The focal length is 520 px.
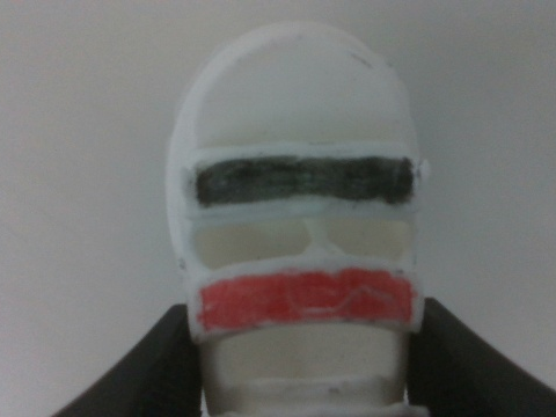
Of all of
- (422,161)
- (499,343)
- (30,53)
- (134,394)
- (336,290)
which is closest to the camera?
(134,394)

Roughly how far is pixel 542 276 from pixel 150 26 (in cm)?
17.3

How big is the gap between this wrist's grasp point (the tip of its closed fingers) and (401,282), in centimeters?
5.1

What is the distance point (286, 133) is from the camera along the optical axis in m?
0.107

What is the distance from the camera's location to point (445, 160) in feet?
0.628

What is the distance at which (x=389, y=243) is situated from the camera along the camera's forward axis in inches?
7.76

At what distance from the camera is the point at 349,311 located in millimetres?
102

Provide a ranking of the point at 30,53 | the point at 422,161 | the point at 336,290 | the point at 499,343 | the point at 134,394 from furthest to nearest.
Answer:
the point at 499,343, the point at 422,161, the point at 30,53, the point at 336,290, the point at 134,394

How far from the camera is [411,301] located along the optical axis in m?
0.123

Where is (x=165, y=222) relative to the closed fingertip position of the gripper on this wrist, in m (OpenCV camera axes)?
(-0.047, -0.024, 0.068)

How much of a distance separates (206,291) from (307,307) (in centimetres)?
2.1

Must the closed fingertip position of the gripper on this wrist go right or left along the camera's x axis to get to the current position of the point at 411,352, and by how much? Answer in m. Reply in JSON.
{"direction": "right", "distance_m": 0.021}

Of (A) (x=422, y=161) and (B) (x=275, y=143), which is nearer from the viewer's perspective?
(B) (x=275, y=143)

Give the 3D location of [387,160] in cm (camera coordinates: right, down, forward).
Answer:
(2.2, -1.0, 10.5)

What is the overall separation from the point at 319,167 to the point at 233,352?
4.0 cm

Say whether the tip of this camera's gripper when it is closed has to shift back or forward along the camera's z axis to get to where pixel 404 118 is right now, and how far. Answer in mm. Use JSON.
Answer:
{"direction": "forward", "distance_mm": 64}

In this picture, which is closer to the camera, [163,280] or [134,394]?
[134,394]

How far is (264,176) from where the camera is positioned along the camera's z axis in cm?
10.5

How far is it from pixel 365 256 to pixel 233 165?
0.033 m

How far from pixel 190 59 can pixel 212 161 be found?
0.078 meters

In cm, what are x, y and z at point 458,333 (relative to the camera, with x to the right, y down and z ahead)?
(3.3, 2.3, 9.7)

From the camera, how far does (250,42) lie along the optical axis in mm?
114

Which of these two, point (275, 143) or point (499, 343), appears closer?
point (275, 143)

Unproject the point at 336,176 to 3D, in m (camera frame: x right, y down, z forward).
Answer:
(0.012, -0.006, 0.104)

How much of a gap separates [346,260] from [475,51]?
0.115 m

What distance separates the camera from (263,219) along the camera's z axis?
105 mm

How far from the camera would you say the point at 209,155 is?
0.106 m
